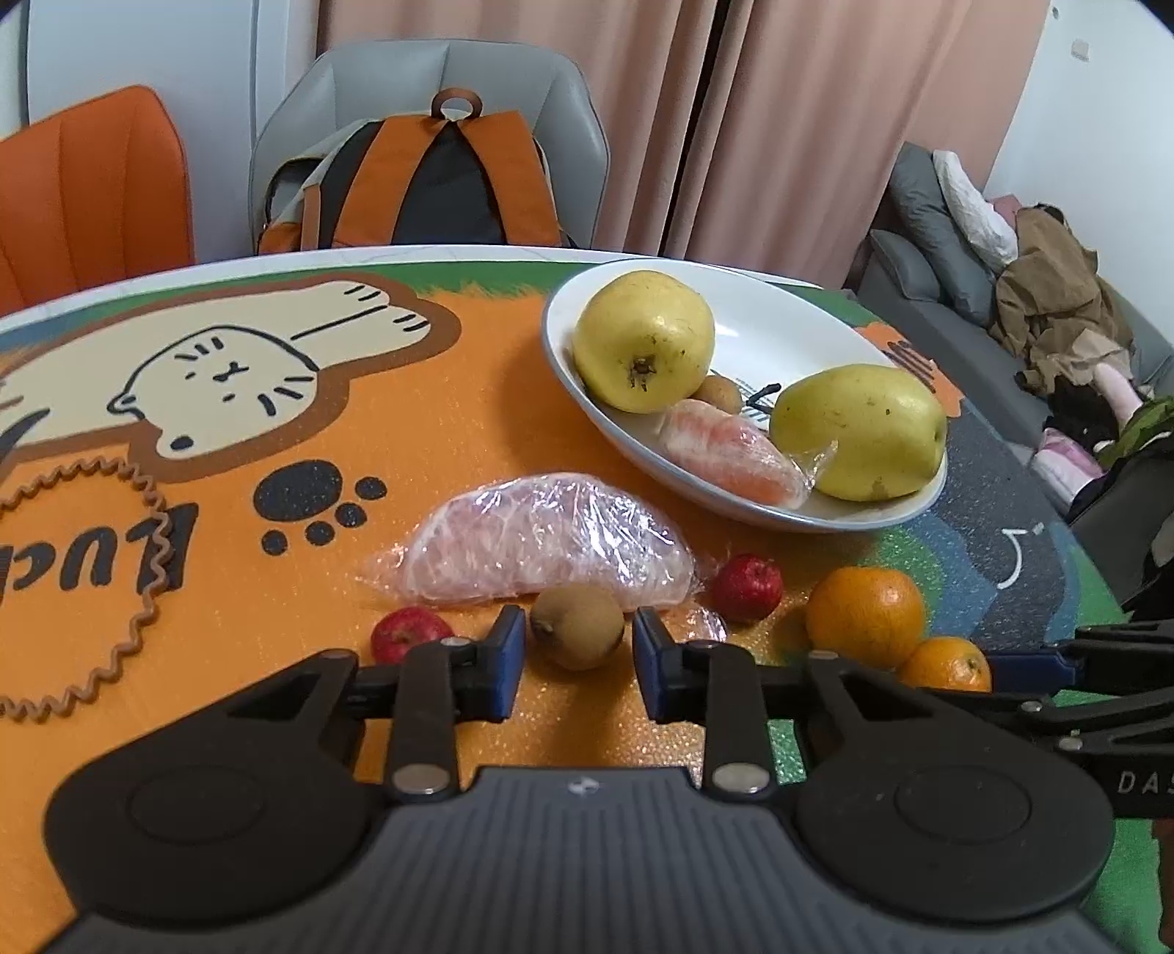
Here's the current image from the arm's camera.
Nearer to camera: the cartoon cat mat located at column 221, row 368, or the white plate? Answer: The cartoon cat mat
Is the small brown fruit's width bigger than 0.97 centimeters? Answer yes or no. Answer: Yes
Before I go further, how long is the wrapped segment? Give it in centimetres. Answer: 9.4 centimeters
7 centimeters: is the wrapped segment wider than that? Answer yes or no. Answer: No
